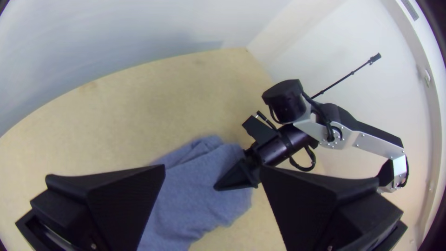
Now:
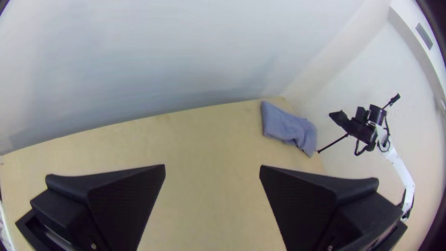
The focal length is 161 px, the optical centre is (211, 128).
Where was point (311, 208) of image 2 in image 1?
on the gripper
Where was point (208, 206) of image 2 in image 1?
hidden
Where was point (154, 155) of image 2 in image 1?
[78, 137]
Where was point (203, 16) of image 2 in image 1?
out of view
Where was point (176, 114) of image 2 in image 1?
[105, 79]
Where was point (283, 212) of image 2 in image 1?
on the gripper
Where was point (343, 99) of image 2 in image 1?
[316, 55]
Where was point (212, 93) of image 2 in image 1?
[158, 50]
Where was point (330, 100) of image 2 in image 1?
[301, 56]
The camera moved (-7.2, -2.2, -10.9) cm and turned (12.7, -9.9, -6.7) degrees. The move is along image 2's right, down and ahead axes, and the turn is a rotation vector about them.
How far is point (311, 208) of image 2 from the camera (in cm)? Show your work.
Match in image 1: it moves with the camera, so can't triangulate
Depth by eye ≈ 5.2 cm
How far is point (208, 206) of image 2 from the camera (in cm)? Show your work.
Match in image 1: hidden, so can't triangulate
Depth by eye ≈ 35.3 cm
